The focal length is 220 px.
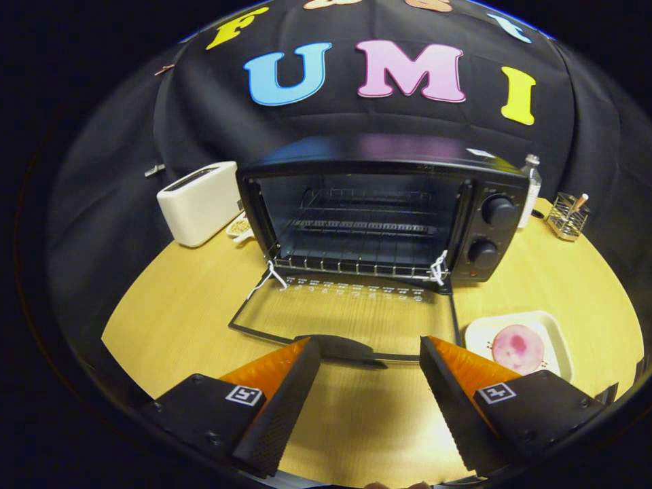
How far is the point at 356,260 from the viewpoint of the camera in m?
0.285

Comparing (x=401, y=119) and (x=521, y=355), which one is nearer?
(x=521, y=355)

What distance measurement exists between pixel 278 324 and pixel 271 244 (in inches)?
4.83

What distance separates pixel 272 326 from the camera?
0.901 feet

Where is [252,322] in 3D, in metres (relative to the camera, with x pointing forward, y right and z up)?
(0.283, -0.107, -0.121)

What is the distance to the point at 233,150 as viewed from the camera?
28.72 inches

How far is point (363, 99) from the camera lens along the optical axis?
0.573 meters

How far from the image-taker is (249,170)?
23.0 centimetres

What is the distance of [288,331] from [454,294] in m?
0.239

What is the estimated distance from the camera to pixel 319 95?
1.914 feet

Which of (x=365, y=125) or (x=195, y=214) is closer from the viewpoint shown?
(x=195, y=214)

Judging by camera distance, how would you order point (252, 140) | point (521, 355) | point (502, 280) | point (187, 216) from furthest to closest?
point (252, 140) > point (187, 216) > point (502, 280) > point (521, 355)

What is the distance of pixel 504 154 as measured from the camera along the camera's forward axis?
563mm

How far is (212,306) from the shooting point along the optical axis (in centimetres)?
32.2

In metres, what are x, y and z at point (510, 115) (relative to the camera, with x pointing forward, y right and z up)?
(0.452, 0.620, 0.563)

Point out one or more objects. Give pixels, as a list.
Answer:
- toaster oven [375, 210]
- wooden table [178, 305]

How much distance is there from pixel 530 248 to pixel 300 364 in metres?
0.470

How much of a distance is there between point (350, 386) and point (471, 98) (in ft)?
3.023
